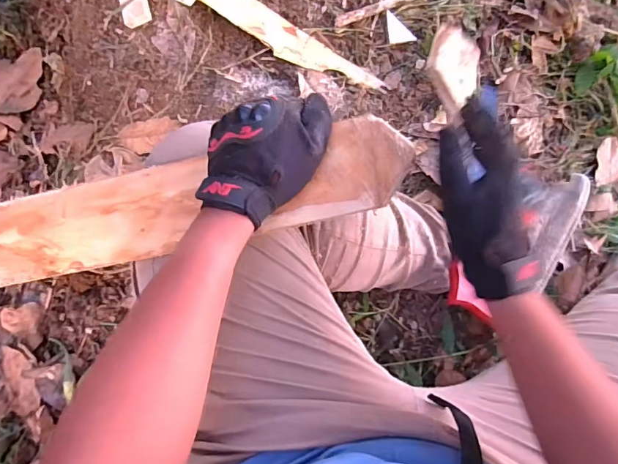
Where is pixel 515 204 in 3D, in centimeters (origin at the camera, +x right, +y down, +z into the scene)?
(17.8, -2.4, 37.2)

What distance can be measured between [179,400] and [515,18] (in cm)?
85.8

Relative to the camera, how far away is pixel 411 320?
65.3cm

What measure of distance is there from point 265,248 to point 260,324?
7.6 cm

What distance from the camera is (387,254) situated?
55.1 centimetres

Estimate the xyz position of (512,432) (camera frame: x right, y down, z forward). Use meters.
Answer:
(0.221, 0.215, 0.491)

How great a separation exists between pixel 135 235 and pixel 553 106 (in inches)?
29.56

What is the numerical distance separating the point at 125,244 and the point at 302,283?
185mm

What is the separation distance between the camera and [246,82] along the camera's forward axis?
68.9 centimetres

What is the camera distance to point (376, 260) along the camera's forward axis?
54.6cm

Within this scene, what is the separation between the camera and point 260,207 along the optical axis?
0.380 metres

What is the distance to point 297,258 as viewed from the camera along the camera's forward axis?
0.490 meters

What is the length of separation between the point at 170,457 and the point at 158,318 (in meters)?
0.094

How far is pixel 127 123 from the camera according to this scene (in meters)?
0.675

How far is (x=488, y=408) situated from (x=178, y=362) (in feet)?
1.207

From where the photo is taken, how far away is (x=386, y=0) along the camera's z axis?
30.14 inches

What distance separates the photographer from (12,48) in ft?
2.824

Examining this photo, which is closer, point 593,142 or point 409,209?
point 409,209

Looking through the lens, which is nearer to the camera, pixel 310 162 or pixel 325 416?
pixel 310 162

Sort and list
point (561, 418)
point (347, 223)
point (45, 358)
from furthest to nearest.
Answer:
1. point (45, 358)
2. point (347, 223)
3. point (561, 418)

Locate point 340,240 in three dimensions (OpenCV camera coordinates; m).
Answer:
(0.037, 0.008, 0.519)

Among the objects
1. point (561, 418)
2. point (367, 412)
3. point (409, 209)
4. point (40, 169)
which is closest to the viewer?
point (561, 418)

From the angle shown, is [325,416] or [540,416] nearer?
[540,416]
